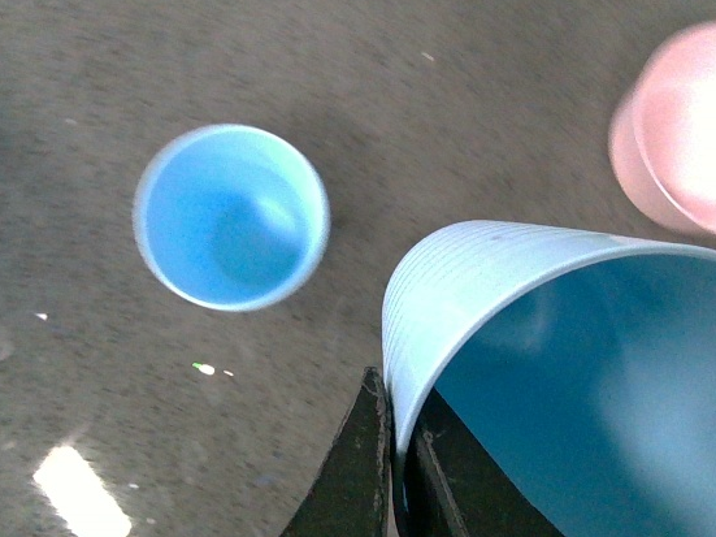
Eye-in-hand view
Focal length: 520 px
What's the distance to the pink bowl at (x=699, y=129) from the camera position? -> The pink bowl at (x=699, y=129) has a depth from the camera of 31.8 centimetres.
More than 10 centimetres between the camera and the spot at pixel (x=179, y=165)? Yes or no? -> yes
Camera distance of the spot at pixel (x=163, y=105)? -> In camera coordinates, the spot at pixel (x=163, y=105) has a depth of 28.9 centimetres.
Depth reading at the spot at pixel (x=465, y=50)? -> The distance from the camera to the spot at pixel (x=465, y=50) is 31.0 centimetres.
How far is the spot at pixel (x=528, y=69) from where the picture was taken? -> The range from the camera to the spot at pixel (x=528, y=69) is 31.3 centimetres.
Report the point-to-point distance between the pink bowl at (x=699, y=129) and the spot at pixel (x=691, y=53). -> As the crow flies, the pink bowl at (x=699, y=129) to the spot at pixel (x=691, y=53) is 5.0 centimetres.
distance from camera to the spot at pixel (x=231, y=496)? -> The image puts the spot at pixel (x=231, y=496) at a depth of 27.2 centimetres.
